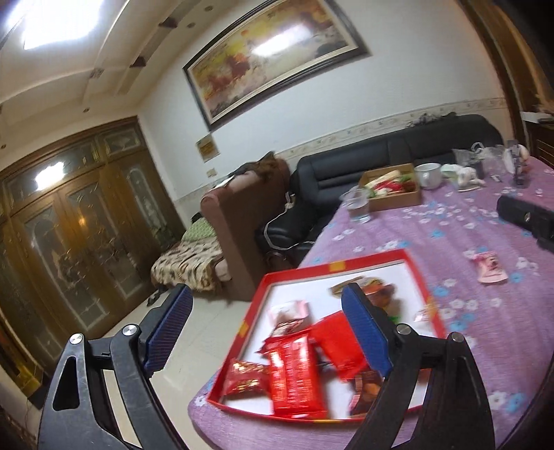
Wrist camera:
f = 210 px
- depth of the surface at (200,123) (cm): 228
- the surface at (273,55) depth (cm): 151
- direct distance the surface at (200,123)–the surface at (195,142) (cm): 28
